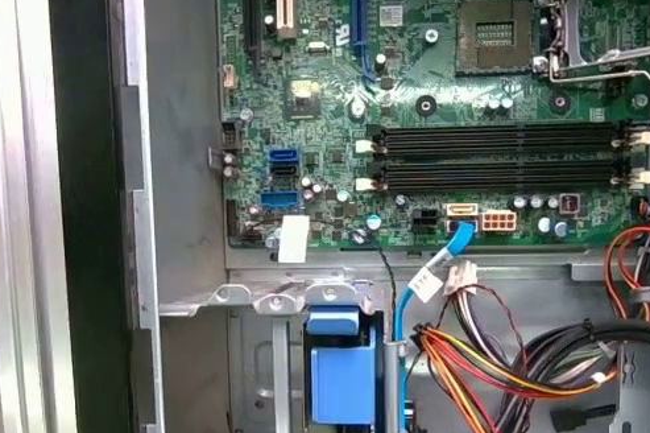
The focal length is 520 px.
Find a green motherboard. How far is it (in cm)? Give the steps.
Pixel: (437, 66)
Opposite edges: (222, 110), (649, 110)
Size in the image = 649 - 222 = 427 px
Real size ~ 24.5 cm
Distance = focal length * real size / size in the image = 520 * 24.5 / 427 = 29.8 cm
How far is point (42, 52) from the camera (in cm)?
33.3
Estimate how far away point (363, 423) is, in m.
0.18
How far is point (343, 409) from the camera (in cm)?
17.7
